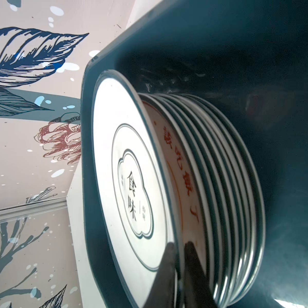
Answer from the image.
Determine how far the end effector tips are from the plates @ (x=137, y=187). (in centimeters) Tell me briefly.

Distance from the fingertips to the plates @ (x=137, y=187): 6.1 cm.

